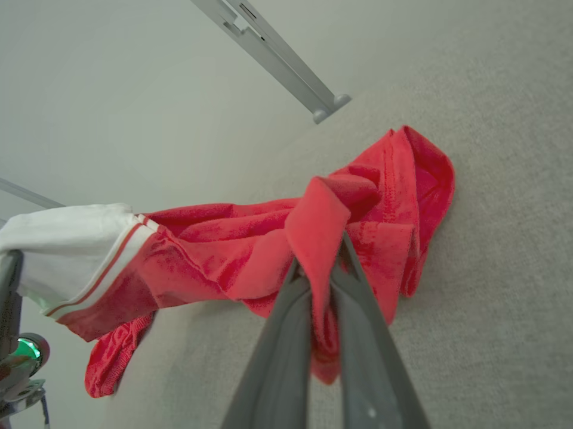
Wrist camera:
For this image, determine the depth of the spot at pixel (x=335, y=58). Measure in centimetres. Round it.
It's about 60cm away.
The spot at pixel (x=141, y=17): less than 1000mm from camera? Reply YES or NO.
YES
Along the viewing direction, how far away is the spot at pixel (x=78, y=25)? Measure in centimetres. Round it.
Estimated at 62cm.
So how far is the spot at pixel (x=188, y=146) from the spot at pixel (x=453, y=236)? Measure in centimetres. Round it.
82cm or so.
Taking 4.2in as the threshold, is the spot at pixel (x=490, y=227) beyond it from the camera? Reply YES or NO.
YES
